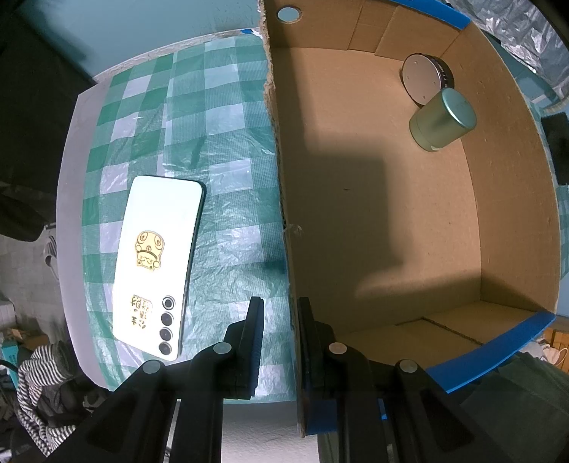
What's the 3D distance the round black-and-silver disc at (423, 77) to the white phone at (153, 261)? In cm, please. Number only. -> 31.3
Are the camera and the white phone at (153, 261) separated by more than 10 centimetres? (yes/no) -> yes
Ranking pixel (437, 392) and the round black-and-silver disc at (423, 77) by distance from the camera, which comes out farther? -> round black-and-silver disc at (423, 77)
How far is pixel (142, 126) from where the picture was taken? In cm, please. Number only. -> 19.1
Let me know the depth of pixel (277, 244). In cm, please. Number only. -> 18.5
